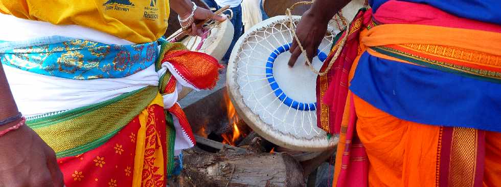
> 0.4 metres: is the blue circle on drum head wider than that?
No
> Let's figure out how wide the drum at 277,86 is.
0.43 metres
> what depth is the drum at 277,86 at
1.37 metres
